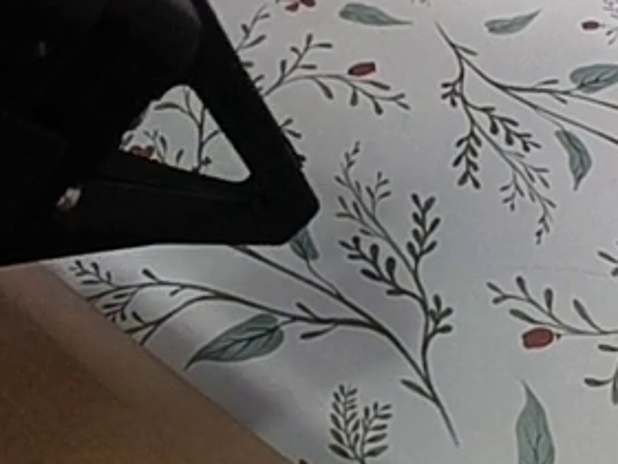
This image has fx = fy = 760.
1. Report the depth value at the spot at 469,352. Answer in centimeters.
23.3 centimeters.
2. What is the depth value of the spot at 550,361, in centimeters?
22.7 centimeters.
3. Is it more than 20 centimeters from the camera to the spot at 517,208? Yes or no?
Yes.
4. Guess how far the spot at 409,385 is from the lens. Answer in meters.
0.231 meters.
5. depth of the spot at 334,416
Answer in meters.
0.229 meters.
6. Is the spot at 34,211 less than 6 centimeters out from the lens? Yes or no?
No.
